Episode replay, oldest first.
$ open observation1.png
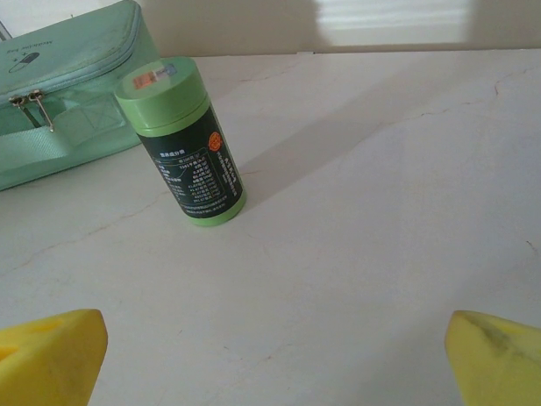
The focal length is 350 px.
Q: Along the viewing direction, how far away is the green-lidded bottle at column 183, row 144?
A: Around 0.204 m
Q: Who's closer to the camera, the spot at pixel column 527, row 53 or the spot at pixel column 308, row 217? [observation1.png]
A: The spot at pixel column 308, row 217
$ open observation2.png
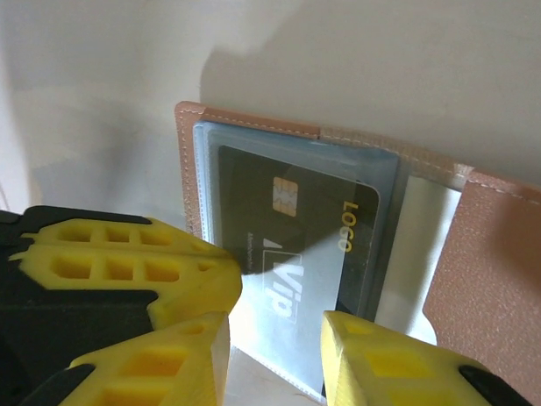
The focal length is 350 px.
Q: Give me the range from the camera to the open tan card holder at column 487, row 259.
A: Around 0.083 m
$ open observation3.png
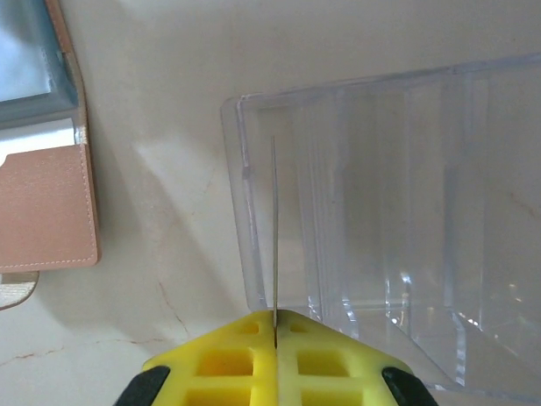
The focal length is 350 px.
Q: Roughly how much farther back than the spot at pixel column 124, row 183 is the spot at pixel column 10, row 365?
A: Around 0.044 m
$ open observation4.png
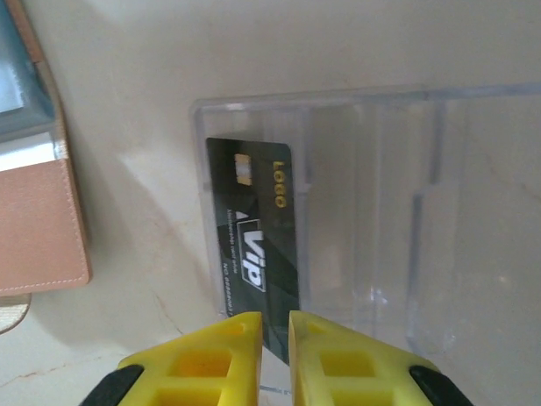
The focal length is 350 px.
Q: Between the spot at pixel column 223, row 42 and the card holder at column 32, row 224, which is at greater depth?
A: The card holder at column 32, row 224
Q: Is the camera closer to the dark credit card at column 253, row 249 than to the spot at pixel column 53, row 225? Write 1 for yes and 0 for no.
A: 1
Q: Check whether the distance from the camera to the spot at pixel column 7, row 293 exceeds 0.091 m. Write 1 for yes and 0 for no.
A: 1
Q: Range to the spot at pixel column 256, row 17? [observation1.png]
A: Around 0.466 m
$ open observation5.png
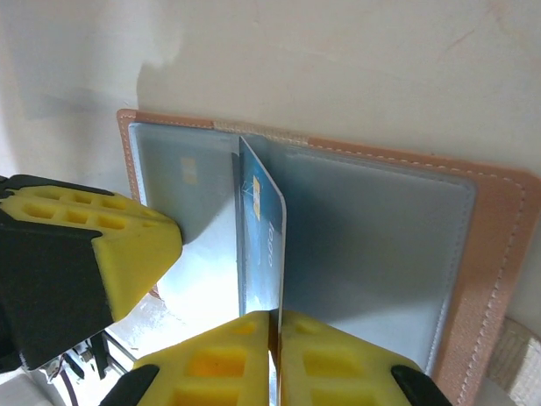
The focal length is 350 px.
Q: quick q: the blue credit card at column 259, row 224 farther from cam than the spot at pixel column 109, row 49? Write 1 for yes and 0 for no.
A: 0
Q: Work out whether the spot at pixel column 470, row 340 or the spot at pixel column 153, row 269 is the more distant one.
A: The spot at pixel column 153, row 269
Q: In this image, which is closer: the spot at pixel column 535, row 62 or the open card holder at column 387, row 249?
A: The spot at pixel column 535, row 62
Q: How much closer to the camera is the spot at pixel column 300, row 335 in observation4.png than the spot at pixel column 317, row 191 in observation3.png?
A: 0.084 m
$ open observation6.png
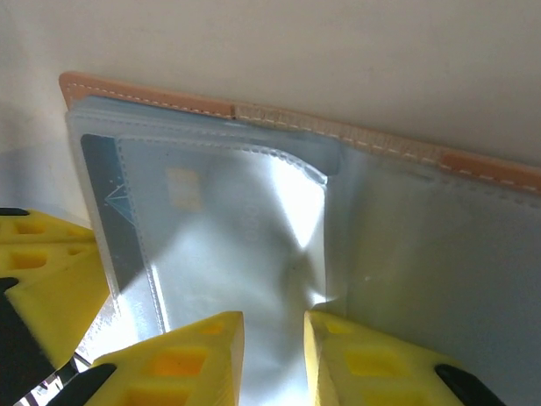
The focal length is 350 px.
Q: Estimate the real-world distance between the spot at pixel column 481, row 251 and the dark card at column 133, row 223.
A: Around 0.088 m
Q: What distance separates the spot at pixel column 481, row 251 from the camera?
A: Around 0.062 m
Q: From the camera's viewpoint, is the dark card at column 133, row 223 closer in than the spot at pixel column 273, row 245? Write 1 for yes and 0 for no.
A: 0
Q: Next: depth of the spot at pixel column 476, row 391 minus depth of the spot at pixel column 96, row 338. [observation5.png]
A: Around -0.202 m
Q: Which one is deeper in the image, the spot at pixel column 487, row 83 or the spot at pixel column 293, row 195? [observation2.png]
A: The spot at pixel column 293, row 195
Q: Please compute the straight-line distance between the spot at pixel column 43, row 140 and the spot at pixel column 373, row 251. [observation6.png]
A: Around 0.129 m
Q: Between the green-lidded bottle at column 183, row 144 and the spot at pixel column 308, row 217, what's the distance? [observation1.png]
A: Around 0.097 m
